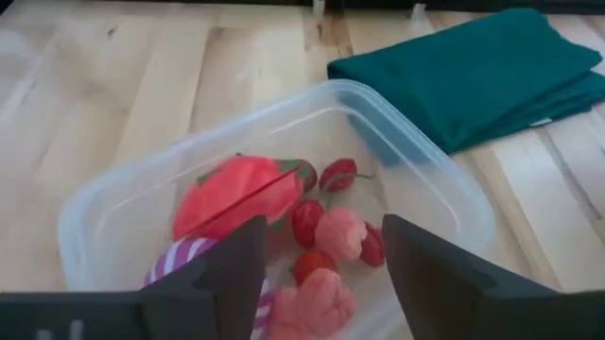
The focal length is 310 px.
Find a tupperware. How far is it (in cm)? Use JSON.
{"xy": [337, 122], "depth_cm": 23.9}
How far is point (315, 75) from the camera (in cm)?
27.0
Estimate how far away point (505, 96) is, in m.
0.246
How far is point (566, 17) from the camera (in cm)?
35.2
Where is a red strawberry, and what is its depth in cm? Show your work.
Position in the image: (307, 212)
Edges: (298, 243), (311, 199)
Span in pixels = sqrt((311 - 298)**2 + (243 - 199)**2) = 46 px
Actual span ~ 2.4 cm
Depth = focal length * actual span / span in pixels = 310 * 2.4 / 46 = 16.2 cm
